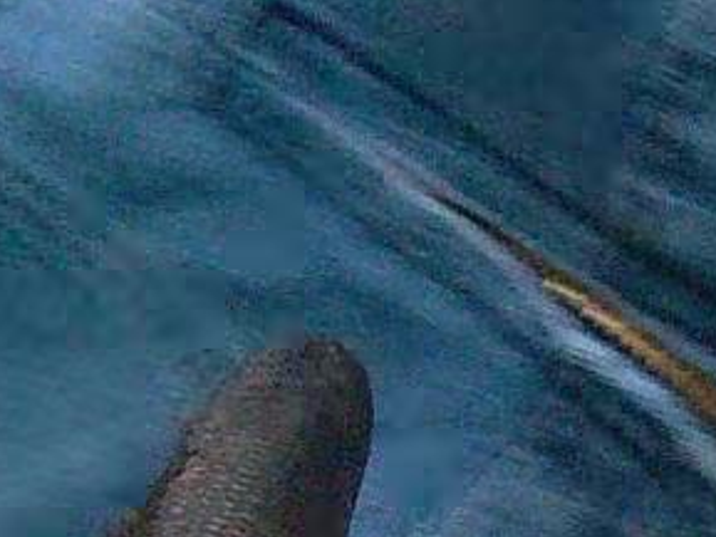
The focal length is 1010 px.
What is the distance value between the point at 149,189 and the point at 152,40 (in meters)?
0.021

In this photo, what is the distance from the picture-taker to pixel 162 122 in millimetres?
152

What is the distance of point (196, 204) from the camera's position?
0.502 feet

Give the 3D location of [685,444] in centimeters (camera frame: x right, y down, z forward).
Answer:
(4.1, 2.2, 12.4)

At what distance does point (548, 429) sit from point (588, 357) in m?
0.011

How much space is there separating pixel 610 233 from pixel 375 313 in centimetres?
3.5

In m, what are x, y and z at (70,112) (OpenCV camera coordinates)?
(-0.041, -0.022, 0.154)

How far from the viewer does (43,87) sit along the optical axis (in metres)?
0.155

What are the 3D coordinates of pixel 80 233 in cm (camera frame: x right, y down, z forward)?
(-4.1, -0.5, 15.7)

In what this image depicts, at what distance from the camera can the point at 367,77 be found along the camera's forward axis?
14.9 cm

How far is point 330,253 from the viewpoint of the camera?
0.148 meters

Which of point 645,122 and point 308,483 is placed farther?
point 645,122

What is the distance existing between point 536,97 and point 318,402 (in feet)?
0.224

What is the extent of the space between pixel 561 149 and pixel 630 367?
0.102 ft

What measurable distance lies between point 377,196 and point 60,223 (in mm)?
49

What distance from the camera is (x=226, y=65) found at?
5.97 inches

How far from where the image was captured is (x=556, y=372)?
0.133 meters

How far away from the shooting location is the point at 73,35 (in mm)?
155

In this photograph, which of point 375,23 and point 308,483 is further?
point 375,23

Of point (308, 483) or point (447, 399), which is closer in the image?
point (308, 483)

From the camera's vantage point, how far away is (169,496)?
0.239 ft
